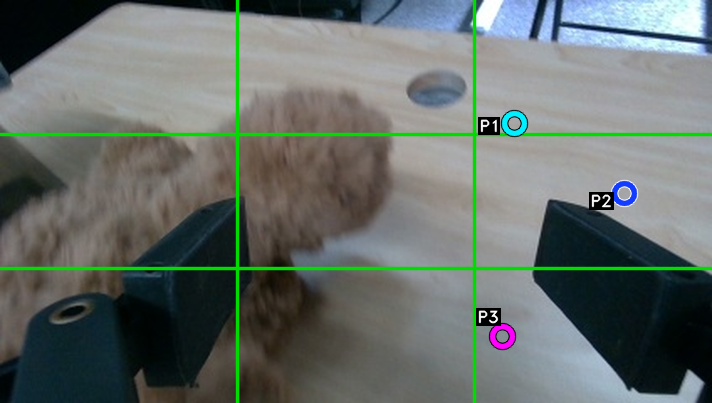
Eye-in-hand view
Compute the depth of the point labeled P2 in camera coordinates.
It's roughly 222mm from the lens.
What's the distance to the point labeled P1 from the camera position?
273mm.
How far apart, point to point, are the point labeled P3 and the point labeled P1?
Approximately 160mm.
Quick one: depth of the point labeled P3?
That's 187mm.
